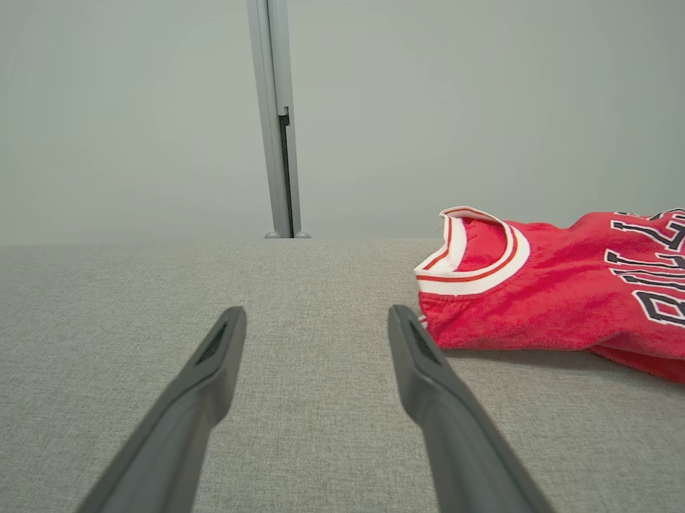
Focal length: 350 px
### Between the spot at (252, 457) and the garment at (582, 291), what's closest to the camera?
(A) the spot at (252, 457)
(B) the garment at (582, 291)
A

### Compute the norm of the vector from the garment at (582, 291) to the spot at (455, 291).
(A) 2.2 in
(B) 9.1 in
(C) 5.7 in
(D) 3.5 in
D

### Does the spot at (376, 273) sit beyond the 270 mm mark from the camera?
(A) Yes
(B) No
A

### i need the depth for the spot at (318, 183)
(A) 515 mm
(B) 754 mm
B

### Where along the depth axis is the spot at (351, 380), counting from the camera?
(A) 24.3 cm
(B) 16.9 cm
A

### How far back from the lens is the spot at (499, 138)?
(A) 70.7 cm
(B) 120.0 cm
A

